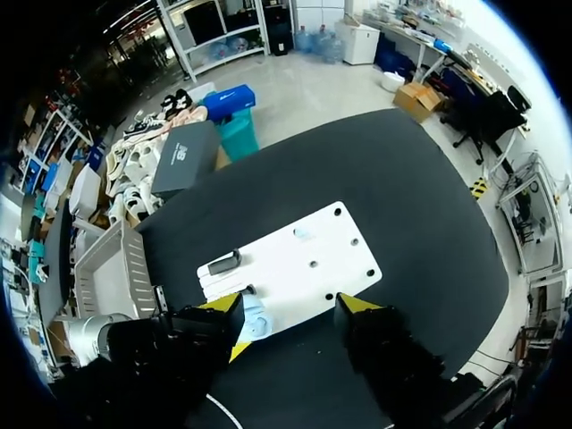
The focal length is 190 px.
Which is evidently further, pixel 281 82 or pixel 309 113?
pixel 281 82

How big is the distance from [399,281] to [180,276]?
0.417 meters

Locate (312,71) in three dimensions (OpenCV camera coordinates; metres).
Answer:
(0.272, -1.866, 1.721)

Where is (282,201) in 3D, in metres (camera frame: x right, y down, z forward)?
(-0.013, -0.043, 0.353)

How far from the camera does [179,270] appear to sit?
0.328 m

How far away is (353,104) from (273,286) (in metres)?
1.836

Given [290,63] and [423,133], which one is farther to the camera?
[290,63]

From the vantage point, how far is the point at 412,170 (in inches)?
13.99

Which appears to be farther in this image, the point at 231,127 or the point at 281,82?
the point at 281,82

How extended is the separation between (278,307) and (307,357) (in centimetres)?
10.8

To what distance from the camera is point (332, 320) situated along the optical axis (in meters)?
0.281

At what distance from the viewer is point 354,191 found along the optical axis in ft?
1.143

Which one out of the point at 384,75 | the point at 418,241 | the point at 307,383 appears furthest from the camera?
the point at 384,75

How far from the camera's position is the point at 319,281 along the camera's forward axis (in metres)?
0.296

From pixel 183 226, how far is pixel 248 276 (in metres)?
0.185

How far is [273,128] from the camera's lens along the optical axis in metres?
1.413

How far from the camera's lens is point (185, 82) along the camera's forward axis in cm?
197.1

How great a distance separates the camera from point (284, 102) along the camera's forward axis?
1.531 m

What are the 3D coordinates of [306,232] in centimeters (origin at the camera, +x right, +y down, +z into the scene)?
(2.8, 1.4, 32.3)

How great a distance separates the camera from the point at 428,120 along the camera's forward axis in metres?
1.373

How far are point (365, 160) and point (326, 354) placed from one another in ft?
1.279

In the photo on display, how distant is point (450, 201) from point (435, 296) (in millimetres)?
225

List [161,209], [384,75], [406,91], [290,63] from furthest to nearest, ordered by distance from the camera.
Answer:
[290,63] → [384,75] → [406,91] → [161,209]
